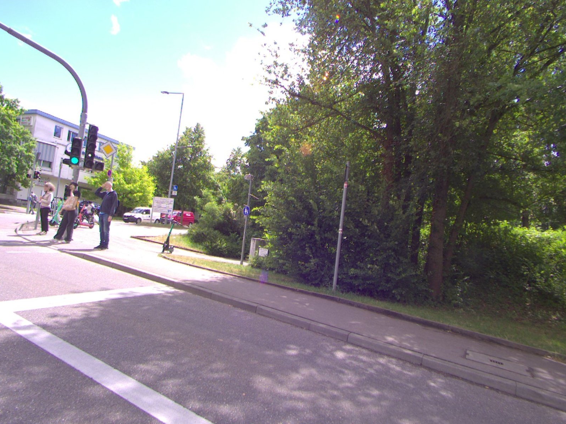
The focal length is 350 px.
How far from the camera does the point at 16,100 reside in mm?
32792

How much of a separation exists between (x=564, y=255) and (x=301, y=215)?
815 centimetres

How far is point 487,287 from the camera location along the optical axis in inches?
423

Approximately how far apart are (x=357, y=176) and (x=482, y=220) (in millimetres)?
3838

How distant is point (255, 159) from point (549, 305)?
19.0m

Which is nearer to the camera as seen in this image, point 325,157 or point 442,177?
point 442,177

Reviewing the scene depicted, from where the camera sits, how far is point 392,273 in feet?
27.9

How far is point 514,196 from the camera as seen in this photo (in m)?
10.1

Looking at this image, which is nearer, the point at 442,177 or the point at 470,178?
the point at 442,177

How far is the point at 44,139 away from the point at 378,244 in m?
43.9

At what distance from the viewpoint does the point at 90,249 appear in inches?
377

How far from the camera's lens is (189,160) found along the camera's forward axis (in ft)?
92.8

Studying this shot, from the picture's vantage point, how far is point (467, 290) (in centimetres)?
962

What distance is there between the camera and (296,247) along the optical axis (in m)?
9.01

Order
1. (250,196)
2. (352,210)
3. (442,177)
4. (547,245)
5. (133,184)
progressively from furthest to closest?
(133,184) → (250,196) → (547,245) → (442,177) → (352,210)

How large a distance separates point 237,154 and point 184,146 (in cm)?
1022

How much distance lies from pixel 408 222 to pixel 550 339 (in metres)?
3.39

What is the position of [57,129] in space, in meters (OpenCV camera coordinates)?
(-27.47, -9.66, 41.88)

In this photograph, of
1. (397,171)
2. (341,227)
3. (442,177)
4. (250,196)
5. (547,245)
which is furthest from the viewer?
(250,196)

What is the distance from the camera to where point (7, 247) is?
27.9 ft

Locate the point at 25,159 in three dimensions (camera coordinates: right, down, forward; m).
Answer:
(-24.59, -4.84, 32.57)

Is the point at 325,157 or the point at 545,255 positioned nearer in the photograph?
the point at 545,255

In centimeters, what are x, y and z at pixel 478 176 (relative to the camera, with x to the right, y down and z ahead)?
(495, -87, 907)
